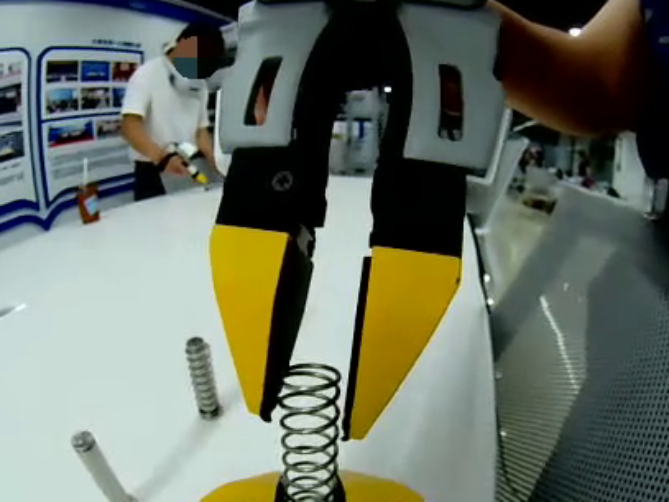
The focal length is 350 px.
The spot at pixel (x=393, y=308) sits 7.3 centimeters from the camera.
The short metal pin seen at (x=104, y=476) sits 10.9 centimeters from the camera.
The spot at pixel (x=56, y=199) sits 176.0 centimeters from the camera.
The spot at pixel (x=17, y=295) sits 37.8 centimeters from the camera.
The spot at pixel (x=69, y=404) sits 19.2 centimeters from the camera.
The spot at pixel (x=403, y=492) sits 7.8 centimeters from the camera.
